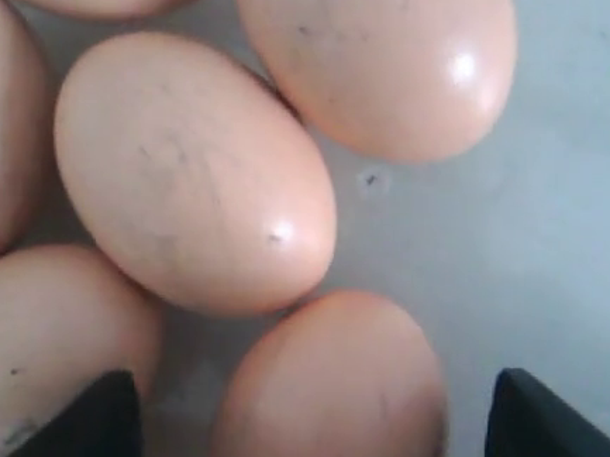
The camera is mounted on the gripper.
Operator: Could you estimate how far the brown egg is from the fingertips of the gripper, in inches?
Robot: 0.5 in
